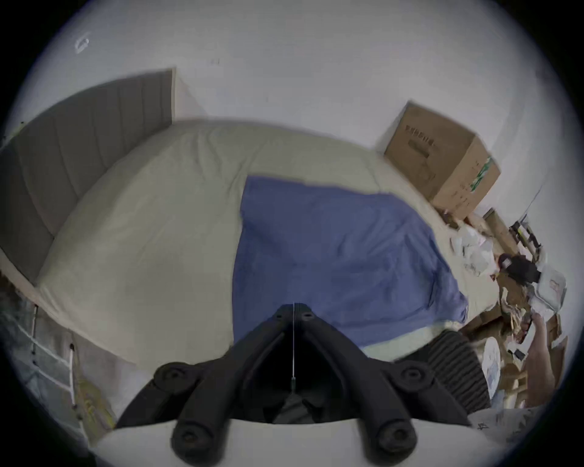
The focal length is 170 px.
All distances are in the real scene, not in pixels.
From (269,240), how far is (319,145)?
696 mm

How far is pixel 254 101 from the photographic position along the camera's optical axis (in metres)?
0.82

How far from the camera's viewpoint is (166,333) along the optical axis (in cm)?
17.6

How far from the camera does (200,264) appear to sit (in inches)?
10.33

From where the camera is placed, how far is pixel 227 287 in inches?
9.90

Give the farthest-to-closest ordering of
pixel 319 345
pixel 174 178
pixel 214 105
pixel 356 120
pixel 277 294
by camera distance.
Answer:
pixel 356 120
pixel 214 105
pixel 174 178
pixel 277 294
pixel 319 345

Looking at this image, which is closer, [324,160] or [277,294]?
[277,294]

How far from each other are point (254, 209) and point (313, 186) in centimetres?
21.2

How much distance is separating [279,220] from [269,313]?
20.1cm

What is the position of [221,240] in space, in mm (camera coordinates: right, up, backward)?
(-132, -12, -305)

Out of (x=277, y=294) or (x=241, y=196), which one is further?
(x=241, y=196)

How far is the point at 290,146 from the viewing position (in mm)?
705

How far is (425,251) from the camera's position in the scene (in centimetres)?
42.1

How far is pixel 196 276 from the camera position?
24.8 centimetres

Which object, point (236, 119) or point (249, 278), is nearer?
point (249, 278)

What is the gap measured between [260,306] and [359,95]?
1.23 m

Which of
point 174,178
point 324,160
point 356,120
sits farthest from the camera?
point 356,120

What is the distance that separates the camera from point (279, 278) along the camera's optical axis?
28.2cm

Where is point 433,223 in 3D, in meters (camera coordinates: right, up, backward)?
(0.625, 0.050, -0.602)

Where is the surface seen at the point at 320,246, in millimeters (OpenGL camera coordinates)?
(58, -24, -352)

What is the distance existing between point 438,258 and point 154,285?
2.368 ft

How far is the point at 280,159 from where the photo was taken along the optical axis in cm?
58.1

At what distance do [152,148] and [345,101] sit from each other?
1088 mm
